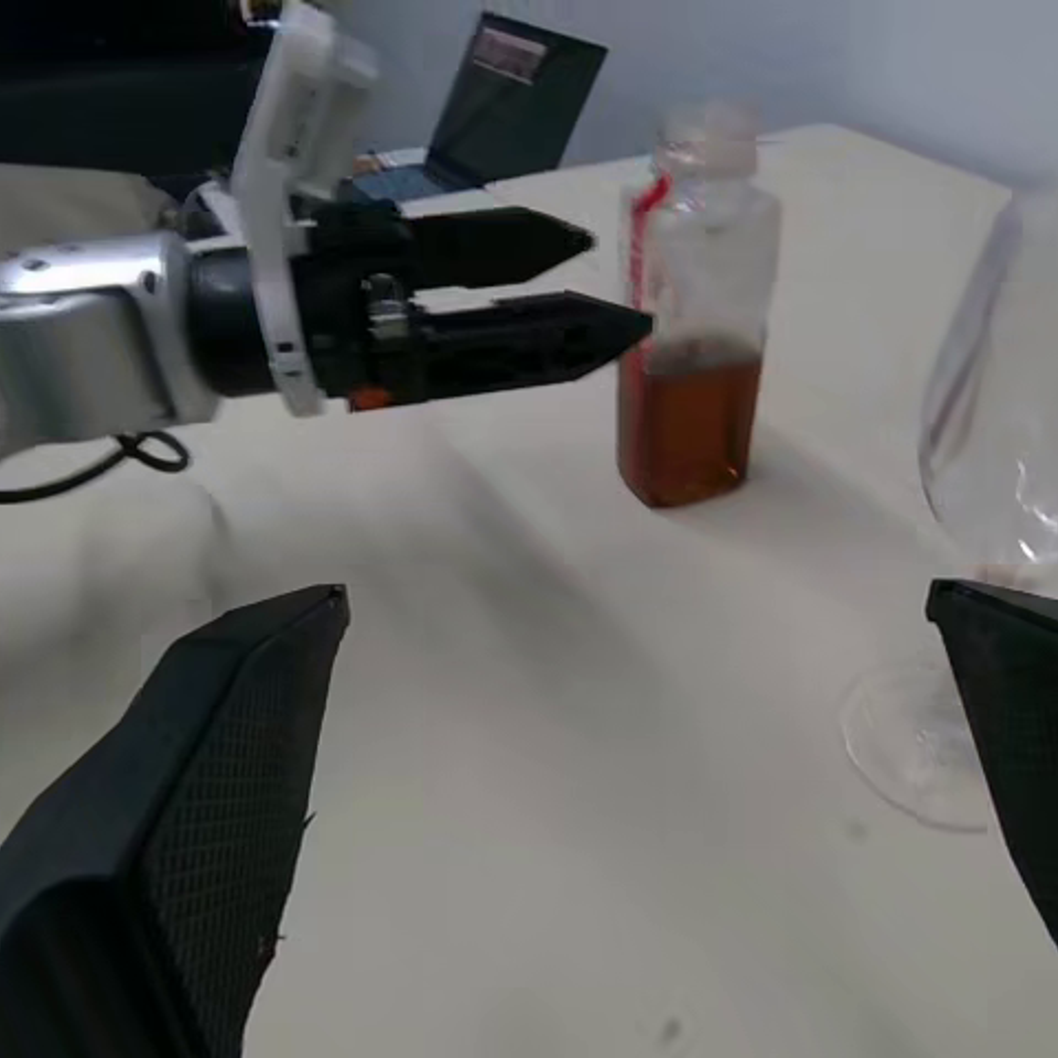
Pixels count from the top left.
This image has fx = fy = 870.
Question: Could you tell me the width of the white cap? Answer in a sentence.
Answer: The width across the white cap works out to 3.3 centimetres.

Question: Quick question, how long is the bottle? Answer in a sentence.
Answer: The longest side of the bottle is approximately 15.6 centimetres.

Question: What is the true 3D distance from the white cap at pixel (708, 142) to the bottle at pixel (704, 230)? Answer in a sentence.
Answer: The white cap at pixel (708, 142) and the bottle at pixel (704, 230) are 2.9 centimetres apart.

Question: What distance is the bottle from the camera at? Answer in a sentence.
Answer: The bottle sits 30.7 centimetres from the camera.

